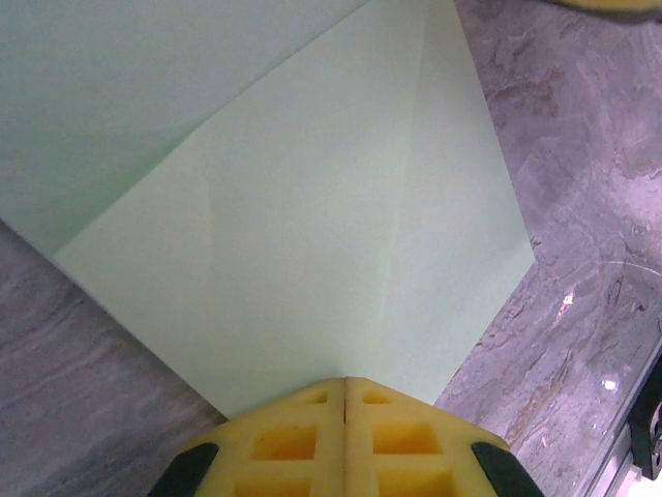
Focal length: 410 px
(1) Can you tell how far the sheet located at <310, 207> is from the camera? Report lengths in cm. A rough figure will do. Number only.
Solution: 8
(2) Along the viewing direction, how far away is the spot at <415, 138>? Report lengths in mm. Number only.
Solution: 95
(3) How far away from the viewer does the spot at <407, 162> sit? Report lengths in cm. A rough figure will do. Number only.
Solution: 9
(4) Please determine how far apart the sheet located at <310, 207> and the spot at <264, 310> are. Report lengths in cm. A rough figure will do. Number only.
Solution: 2
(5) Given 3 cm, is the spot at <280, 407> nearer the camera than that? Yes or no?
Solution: No.
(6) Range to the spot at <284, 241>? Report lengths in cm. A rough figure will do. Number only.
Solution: 8
